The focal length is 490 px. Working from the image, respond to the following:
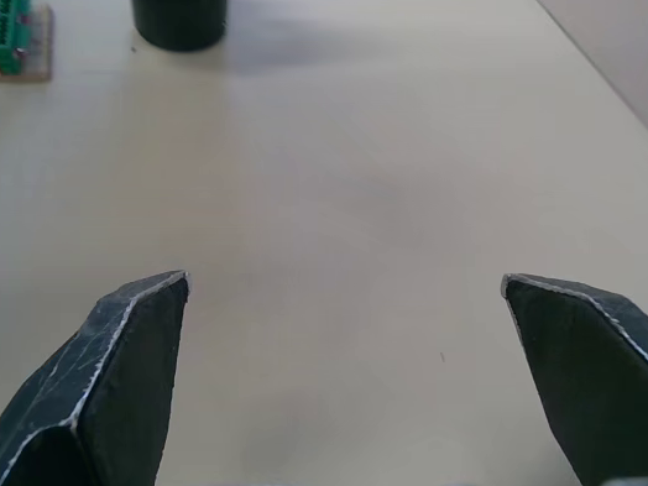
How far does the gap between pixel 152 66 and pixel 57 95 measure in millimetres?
43

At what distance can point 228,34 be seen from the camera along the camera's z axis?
23.7cm

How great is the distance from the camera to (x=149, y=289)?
82 millimetres

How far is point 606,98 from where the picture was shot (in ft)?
0.887

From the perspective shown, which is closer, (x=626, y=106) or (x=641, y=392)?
(x=641, y=392)

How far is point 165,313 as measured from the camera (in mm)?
87

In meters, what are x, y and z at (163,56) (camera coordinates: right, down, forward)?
(-0.074, -0.086, 0.220)

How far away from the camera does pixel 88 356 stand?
6.5 cm

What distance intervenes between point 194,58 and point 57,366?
192 mm

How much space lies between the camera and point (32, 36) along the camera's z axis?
218 mm

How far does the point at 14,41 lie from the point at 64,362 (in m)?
0.206

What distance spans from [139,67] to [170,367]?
0.564 ft

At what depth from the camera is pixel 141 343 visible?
0.074 metres

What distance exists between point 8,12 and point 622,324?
0.852 ft

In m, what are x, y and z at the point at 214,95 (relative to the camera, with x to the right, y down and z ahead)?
(-0.049, -0.066, 0.216)

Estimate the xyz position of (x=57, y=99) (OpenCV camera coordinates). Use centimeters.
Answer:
(-11.1, -5.9, 19.6)

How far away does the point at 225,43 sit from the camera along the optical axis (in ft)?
0.766

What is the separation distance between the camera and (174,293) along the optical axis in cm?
9.2

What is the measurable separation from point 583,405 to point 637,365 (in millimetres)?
15
